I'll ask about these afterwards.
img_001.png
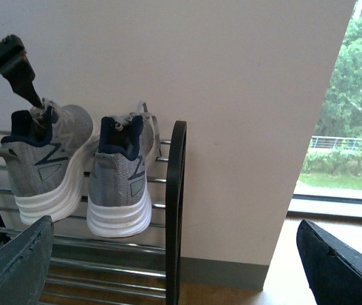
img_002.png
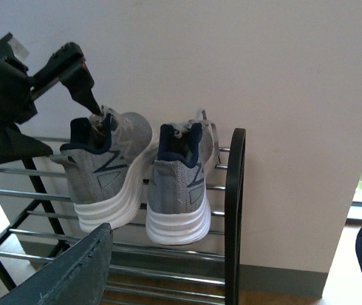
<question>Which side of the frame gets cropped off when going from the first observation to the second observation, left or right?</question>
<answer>right</answer>
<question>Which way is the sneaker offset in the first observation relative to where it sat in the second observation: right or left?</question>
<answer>left</answer>
